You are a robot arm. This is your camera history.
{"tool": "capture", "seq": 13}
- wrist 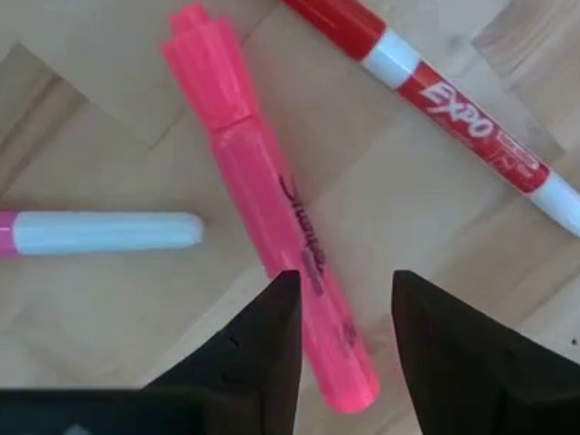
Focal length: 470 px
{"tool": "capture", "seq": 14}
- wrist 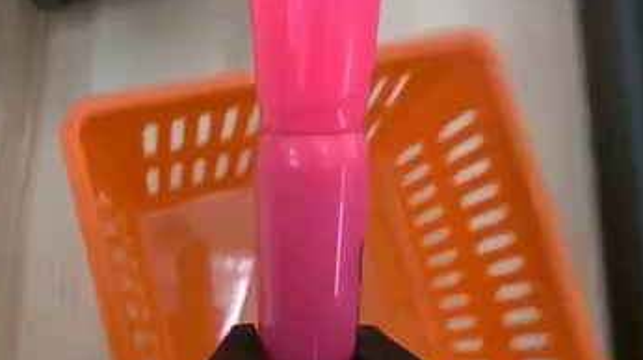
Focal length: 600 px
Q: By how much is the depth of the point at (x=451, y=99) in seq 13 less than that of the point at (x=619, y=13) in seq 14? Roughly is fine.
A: 12 centimeters
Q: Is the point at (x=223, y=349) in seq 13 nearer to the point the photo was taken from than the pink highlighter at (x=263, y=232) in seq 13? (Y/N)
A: Y
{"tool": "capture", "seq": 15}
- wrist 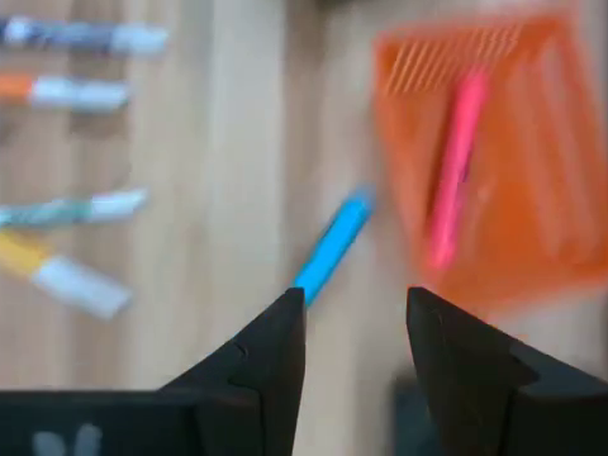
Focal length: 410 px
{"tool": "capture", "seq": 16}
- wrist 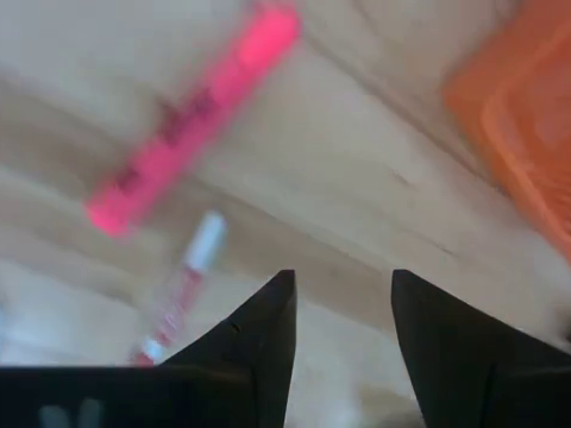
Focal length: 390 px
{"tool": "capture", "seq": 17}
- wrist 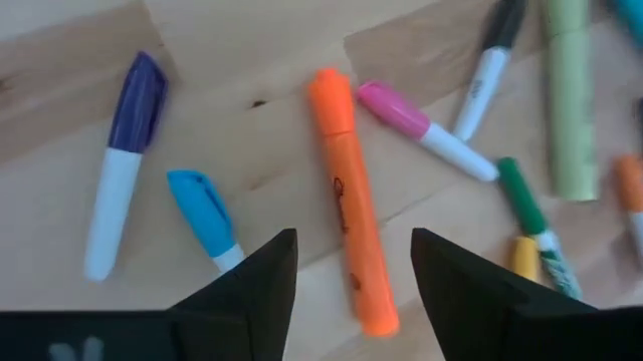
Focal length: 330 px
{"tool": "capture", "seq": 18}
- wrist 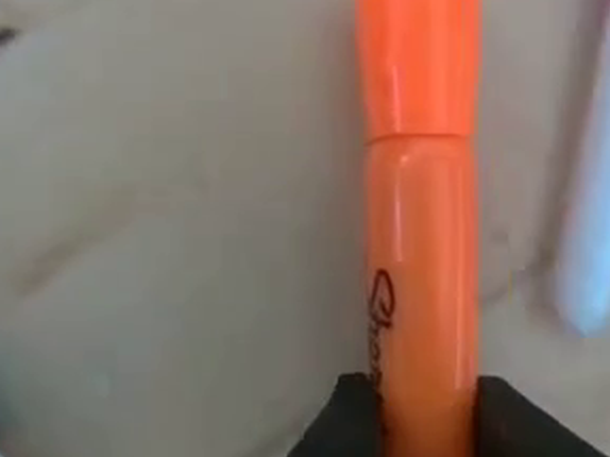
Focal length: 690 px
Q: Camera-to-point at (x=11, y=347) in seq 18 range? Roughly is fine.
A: 11 centimeters
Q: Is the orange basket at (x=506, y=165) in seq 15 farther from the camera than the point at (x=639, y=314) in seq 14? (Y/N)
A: Y
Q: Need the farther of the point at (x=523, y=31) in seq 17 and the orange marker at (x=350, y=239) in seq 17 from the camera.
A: the point at (x=523, y=31) in seq 17
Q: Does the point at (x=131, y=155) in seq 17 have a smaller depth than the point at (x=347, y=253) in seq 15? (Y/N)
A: Y
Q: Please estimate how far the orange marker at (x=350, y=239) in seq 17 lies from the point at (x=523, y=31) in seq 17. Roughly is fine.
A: 15 centimeters
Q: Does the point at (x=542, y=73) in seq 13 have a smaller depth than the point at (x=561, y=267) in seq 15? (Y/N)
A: Y
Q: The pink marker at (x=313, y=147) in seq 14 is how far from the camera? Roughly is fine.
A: 9 centimeters
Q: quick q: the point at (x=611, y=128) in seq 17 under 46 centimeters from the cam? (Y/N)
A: Y
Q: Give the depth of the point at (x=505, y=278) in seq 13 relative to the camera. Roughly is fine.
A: 15 centimeters
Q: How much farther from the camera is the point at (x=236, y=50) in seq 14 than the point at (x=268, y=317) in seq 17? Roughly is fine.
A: 14 centimeters
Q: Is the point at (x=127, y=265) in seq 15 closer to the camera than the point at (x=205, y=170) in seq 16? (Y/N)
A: N
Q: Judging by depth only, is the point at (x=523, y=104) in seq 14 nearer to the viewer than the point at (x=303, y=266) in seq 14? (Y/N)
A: N
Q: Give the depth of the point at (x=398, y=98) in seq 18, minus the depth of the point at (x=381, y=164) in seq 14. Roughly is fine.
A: -11 centimeters
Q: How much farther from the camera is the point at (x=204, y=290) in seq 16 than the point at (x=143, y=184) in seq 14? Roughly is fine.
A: 4 centimeters
